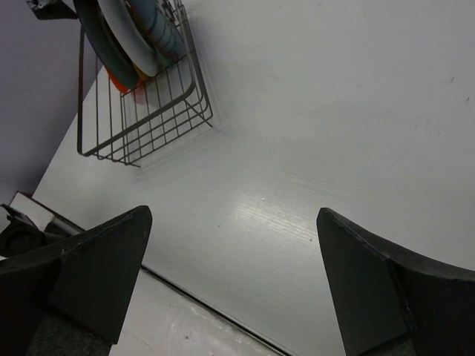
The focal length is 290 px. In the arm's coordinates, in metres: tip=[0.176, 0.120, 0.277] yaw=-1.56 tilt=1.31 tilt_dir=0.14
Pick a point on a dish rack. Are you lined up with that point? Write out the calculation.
Dish rack: pixel (154, 114)
Spot straight below the gripper: (334, 265)
Gap right in the picture ≈ -0.226 m
Gap up in the picture ≈ 0.224 m
Picture right, in the arm's axes = (cos(yaw), sin(yaw)) = (cos(-1.56), sin(-1.56)) = (0.011, -1.000)
Picture up, in the arm's axes = (-sin(yaw), cos(yaw)) = (1.000, 0.011)
Move = gap right × picture right + gap up × picture up = -0.226 × (0.011, -1.000) + 0.224 × (1.000, 0.011) = (0.222, 0.228) m
Target = tip + move = (0.176, 0.120) + (0.222, 0.228) = (0.398, 0.348) m
Distance to move = √(0.222² + 0.228²) = 0.318 m
Lined up (within 0.02 m)? 0.318 ≥ 0.02, so no
